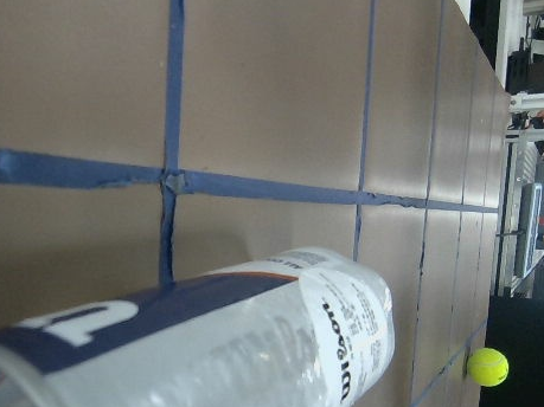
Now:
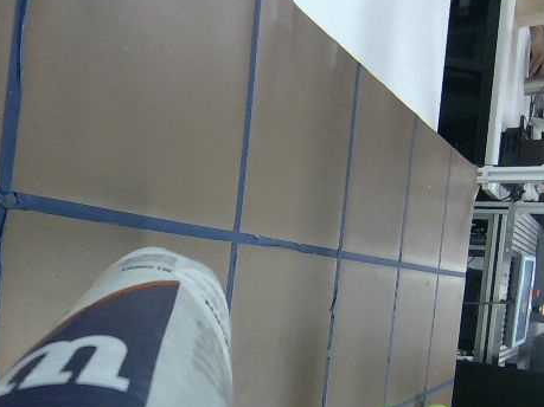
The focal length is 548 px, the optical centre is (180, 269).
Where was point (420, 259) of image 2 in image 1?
[473, 199]
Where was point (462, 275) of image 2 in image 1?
[496, 210]
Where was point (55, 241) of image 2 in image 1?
[219, 231]
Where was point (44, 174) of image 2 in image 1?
[208, 141]
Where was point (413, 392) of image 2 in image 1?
[464, 338]
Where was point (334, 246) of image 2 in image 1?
[424, 196]
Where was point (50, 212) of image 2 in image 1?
[214, 192]
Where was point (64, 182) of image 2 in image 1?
[226, 150]
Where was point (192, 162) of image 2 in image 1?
[329, 110]
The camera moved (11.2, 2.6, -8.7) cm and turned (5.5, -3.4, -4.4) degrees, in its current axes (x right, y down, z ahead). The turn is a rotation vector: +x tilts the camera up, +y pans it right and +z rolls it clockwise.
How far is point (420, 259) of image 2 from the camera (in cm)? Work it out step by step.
Match in image 1: (473, 199)
Lens distortion: small
Corrected for the turn = (473, 199) rotated by (-5.5, 3.4, 4.4) degrees = (517, 275)
Shift in x = 517 - 420 = 97 px
Pixels from centre = 517 - 180 = 337 px
Depth = (focal length · move right - pixels from centre · move ahead) / shift = (548 · 11.2 - 337 · (-8.7)) / 97 = (6137.6 - (-2931.9)) / 97 = 9069.5 / 97 = 93.5 cm
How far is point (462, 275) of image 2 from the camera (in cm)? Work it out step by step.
Match in image 1: (496, 210)
Lens distortion: small
Corrected for the turn = (496, 210) rotated by (-5.5, 3.4, 4.4) degrees = (541, 288)
Shift in x = 541 - 462 = 79 px
Pixels from centre = 541 - 180 = 361 px
Depth = (focal length · move right - pixels from centre · move ahead) / shift = (548 · 11.2 - 361 · (-8.7)) / 79 = (6137.6 - (-3140.7)) / 79 = 9278.3 / 79 = 117.4 cm
